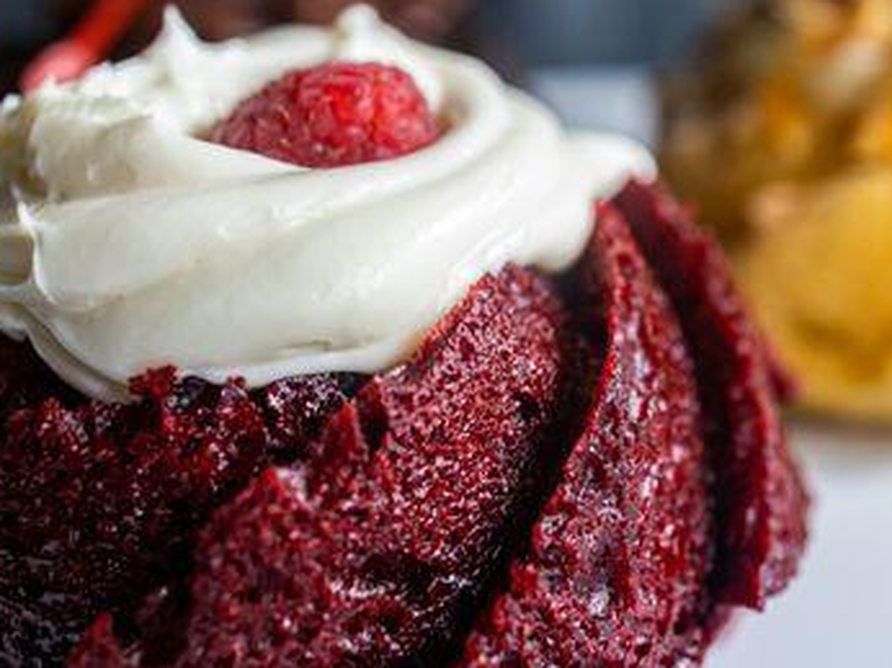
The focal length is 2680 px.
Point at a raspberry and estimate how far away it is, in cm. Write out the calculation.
Location: (331, 117)
Edge pixels: (215, 130), (429, 112)
Size in pixels = sqrt((429 - 215)^2 + (130 - 112)^2) = 215 px
Physical size ≈ 1.9 cm
Distance from the camera = focal length * physical size / size in pixels = 2680 * 1.9 / 215 = 23.7 cm
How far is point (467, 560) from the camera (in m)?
0.236
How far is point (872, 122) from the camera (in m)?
0.317
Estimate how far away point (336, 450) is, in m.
0.226
